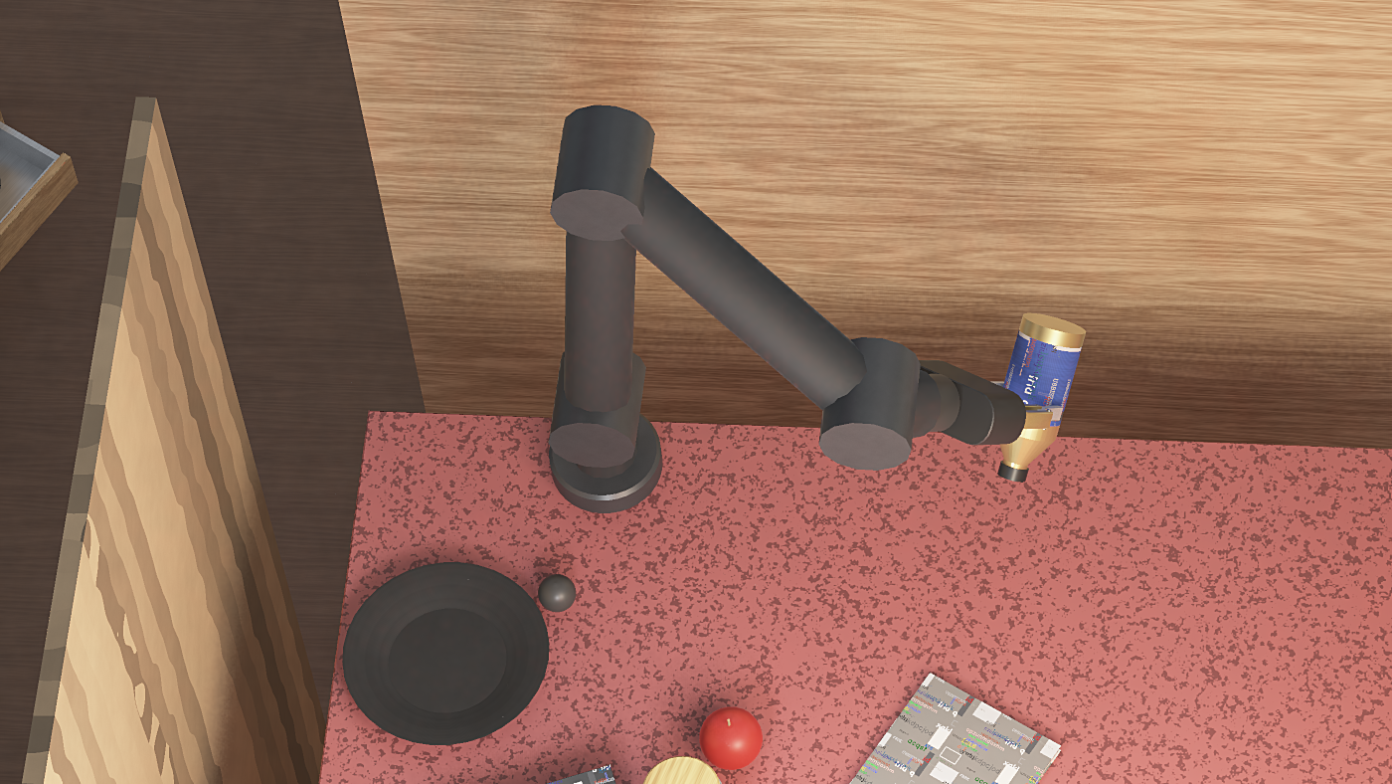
How far does the camera sit from the ball at (557,593)? No need to be exact.
538cm
Estimate the distance between the camera and the bottle at (1039,383). No need to be exact.
525cm
depth from camera for the point at (703,304)
No need to be exact.
503cm
distance camera the plate at (445,654)
No need to be exact.
539cm
